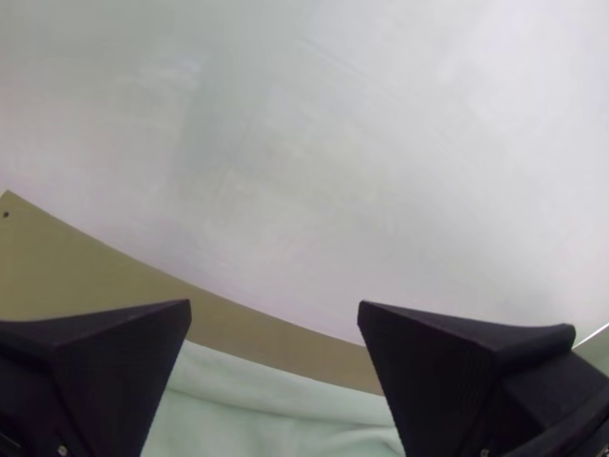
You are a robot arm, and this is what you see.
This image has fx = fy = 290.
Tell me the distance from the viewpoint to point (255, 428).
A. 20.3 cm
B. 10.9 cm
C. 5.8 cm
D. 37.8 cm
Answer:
A
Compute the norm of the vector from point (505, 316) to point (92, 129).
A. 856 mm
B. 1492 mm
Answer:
A
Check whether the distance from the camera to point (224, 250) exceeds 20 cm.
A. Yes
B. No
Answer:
A
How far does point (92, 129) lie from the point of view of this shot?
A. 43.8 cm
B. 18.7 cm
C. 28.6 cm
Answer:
C
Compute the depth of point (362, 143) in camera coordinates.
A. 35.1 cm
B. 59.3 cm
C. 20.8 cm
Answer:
A
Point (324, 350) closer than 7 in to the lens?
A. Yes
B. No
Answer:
B
